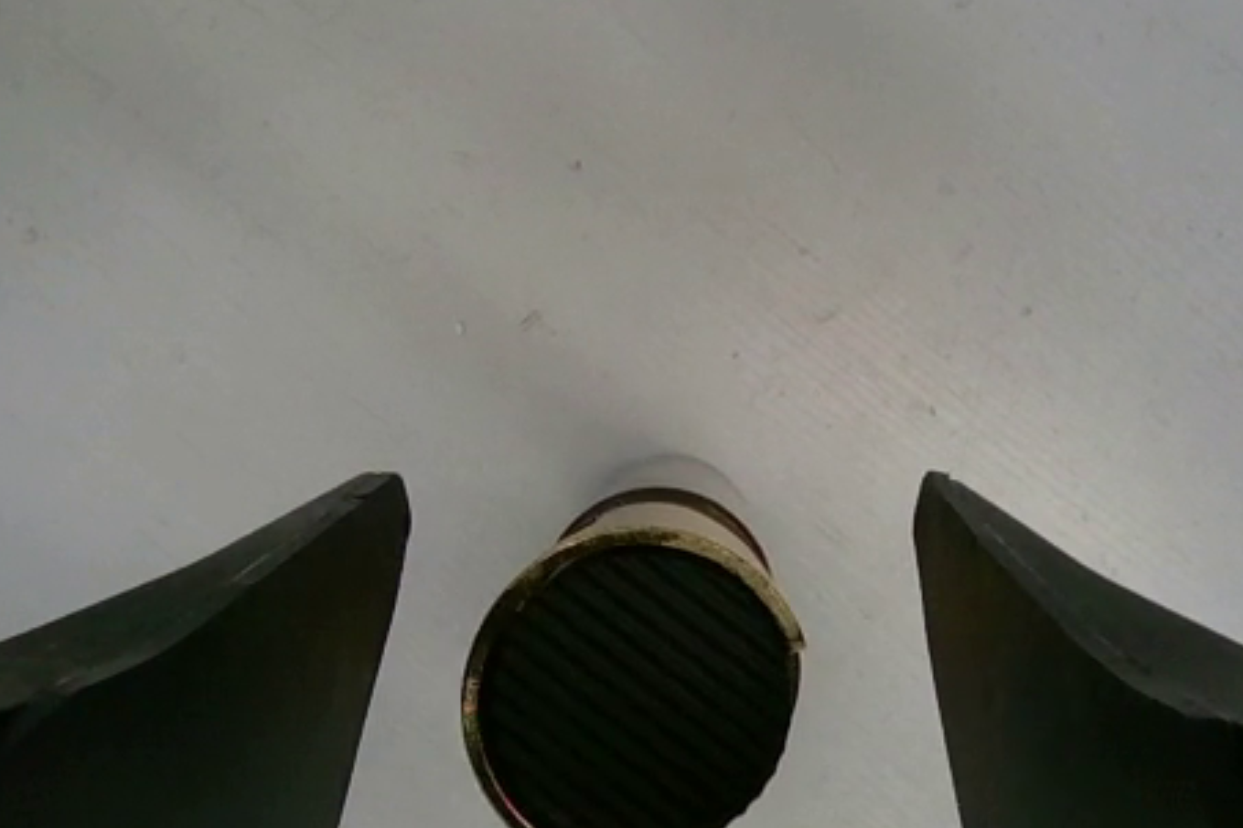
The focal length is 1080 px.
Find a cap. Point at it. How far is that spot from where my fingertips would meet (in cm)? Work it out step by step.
Where the fingertips would meet: pixel (657, 506), depth ≈ 14.9 cm
Cap: pixel (635, 700), depth ≈ 12.8 cm
Forward = object depth − fingertip depth = 12.8 − 14.9 = -2.1 cm
Right of the fingertips ≈ -0.2 cm
Down from the fingertips ≈ 2.1 cm
Total distance = √(forward² + right² + down²) = √((-2.1)² + (-0.2)² + 2.1²) = 3.0 cm
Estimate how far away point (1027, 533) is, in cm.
12.3
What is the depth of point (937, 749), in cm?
30.0
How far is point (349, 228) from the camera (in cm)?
30.1
